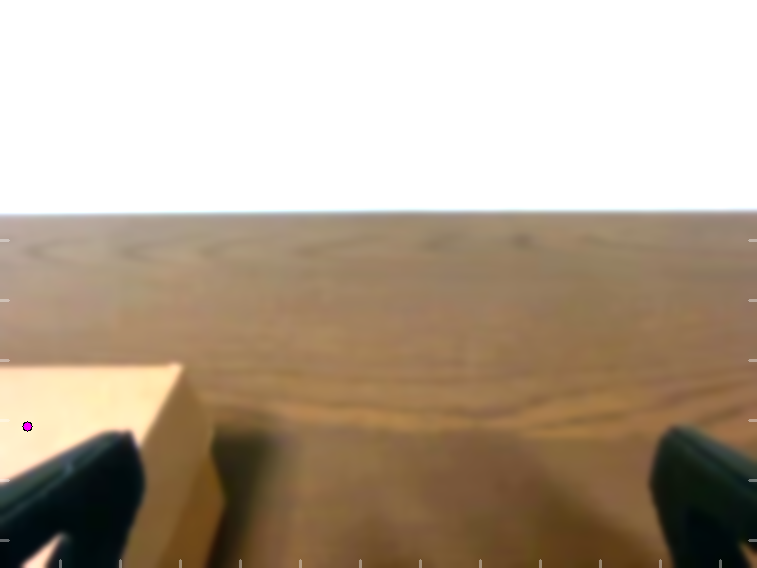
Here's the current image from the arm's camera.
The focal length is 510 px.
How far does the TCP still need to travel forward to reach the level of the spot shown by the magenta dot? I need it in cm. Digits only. 8.3
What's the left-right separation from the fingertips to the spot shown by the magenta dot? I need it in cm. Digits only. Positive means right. -13.9
